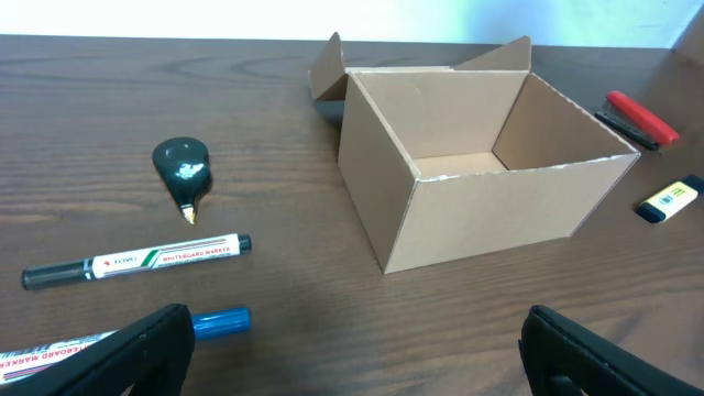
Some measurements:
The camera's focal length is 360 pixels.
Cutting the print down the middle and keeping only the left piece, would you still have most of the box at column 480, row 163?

no

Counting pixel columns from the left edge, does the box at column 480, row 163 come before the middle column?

no

